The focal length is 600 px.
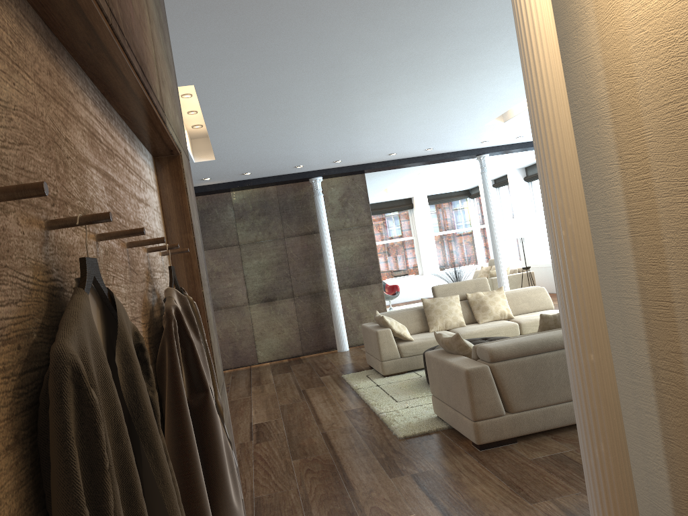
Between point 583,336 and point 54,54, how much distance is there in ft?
6.91

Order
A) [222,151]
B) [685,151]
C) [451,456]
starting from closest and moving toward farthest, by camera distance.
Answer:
[685,151]
[451,456]
[222,151]

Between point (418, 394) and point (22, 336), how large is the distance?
554cm

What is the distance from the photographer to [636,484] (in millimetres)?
2752

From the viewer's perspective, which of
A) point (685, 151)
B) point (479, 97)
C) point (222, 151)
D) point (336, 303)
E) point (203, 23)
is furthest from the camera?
point (336, 303)

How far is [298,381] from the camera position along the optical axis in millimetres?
7843

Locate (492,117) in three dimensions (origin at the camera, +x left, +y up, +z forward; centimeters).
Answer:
(-193, 182, 773)

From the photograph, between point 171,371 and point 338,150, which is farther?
point 338,150

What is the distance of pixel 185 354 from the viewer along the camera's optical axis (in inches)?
65.5

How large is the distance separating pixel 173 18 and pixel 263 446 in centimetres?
347

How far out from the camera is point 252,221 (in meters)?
9.93

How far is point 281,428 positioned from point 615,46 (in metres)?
4.39

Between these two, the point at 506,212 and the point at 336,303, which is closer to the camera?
the point at 336,303

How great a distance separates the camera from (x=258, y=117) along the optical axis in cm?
587

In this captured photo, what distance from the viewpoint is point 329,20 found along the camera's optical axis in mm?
3795

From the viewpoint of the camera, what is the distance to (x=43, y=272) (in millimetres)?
861

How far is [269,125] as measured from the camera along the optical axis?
20.6 ft

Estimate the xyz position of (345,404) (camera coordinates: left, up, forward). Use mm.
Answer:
(-17, -1517, 6184)

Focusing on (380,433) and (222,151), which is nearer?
(380,433)

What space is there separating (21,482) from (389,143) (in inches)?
314

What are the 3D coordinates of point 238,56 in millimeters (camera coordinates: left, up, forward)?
(735, 1407, 4165)

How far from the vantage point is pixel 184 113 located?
20.9 ft

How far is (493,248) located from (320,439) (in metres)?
6.17
